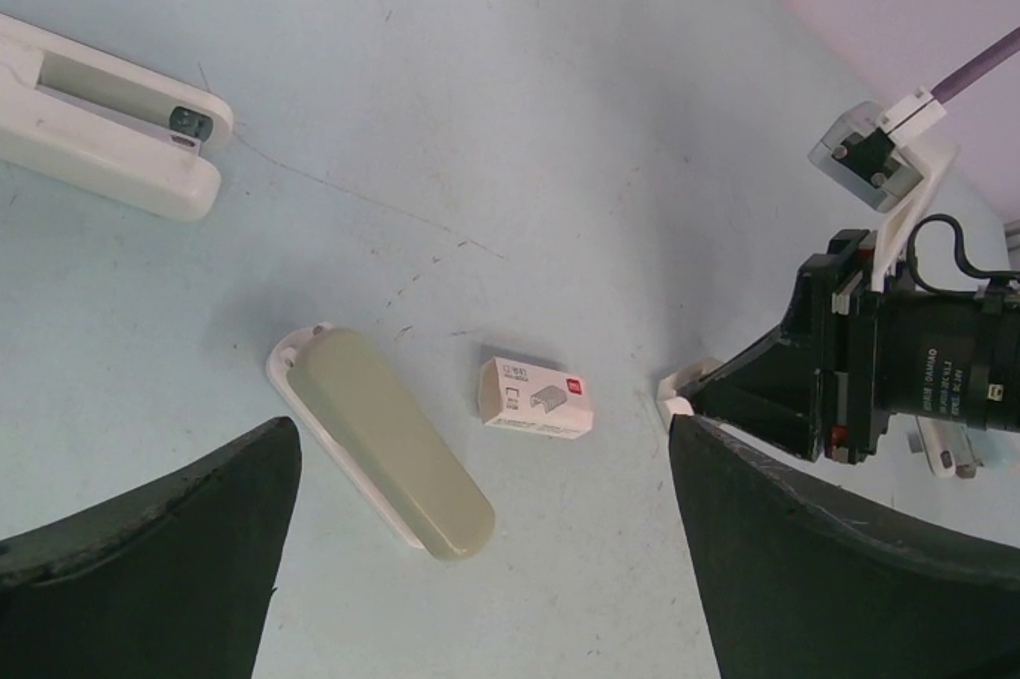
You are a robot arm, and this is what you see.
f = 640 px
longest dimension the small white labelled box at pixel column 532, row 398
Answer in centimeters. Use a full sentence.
A ruler laid along the small white labelled box at pixel column 532, row 398 would read about 5.8 cm.
